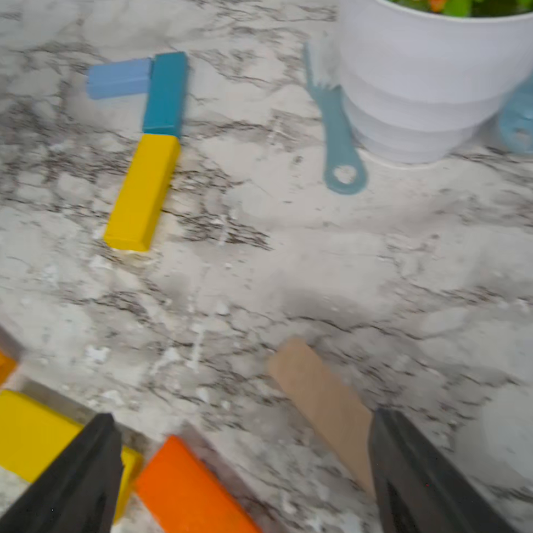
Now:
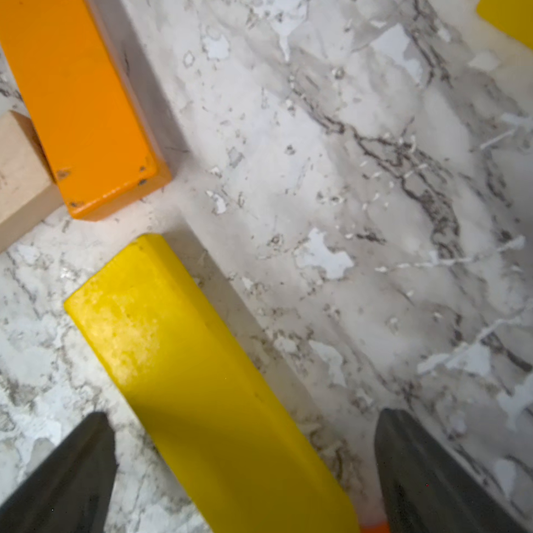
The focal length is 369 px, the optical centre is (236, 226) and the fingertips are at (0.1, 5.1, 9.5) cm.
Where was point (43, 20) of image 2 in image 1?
out of view
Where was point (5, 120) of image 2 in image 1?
out of view
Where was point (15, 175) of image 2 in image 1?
out of view
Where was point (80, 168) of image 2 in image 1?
out of view
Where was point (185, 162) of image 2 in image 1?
[23, 353]
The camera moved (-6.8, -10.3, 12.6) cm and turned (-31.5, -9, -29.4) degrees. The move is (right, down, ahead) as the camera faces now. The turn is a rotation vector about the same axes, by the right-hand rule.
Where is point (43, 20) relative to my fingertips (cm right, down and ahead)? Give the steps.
In image 1: out of view, so can't triangulate
Estimated depth ≈ 10.4 cm
Right of the camera ≈ -5.5 cm
Down from the camera ≈ -5.4 cm
From the fingertips = (right, down, depth) - fingertips = (-5.5, -5.4, 10.4) - (0.1, 5.1, 9.5) = (-5.6, -10.5, 0.9) cm
Would closing now pinch that exact spot? no
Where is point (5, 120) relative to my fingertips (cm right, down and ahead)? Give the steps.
In image 1: out of view, so can't triangulate
Estimated depth ≈ 10.5 cm
Right of the camera ≈ -6.6 cm
Down from the camera ≈ -2.8 cm
From the fingertips = (right, down, depth) - fingertips = (-6.6, -2.8, 10.5) - (0.1, 5.1, 9.5) = (-6.7, -7.9, 1.0) cm
Would closing now pinch that exact spot? no
